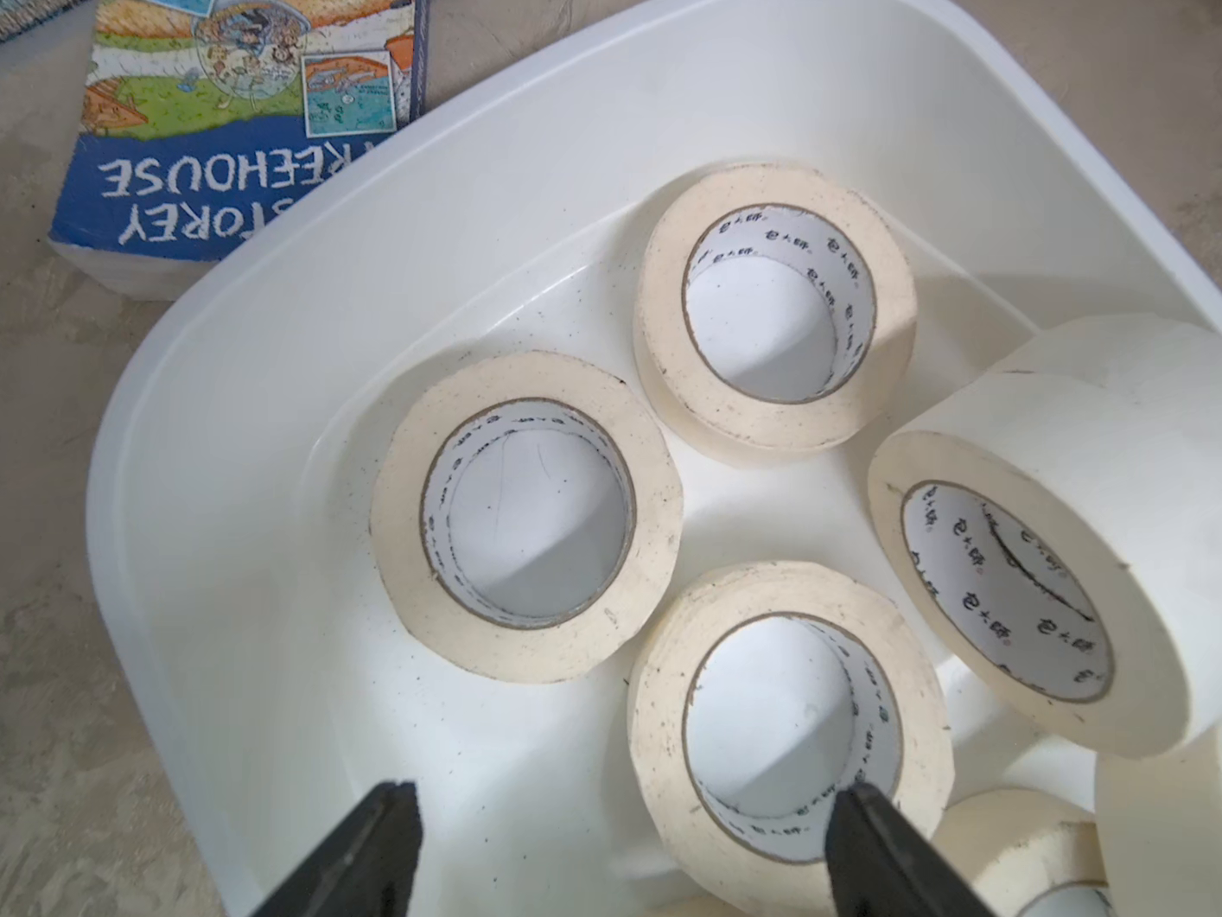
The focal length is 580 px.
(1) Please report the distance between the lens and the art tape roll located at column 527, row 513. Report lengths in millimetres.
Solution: 246 millimetres
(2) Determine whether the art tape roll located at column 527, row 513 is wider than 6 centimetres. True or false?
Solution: true
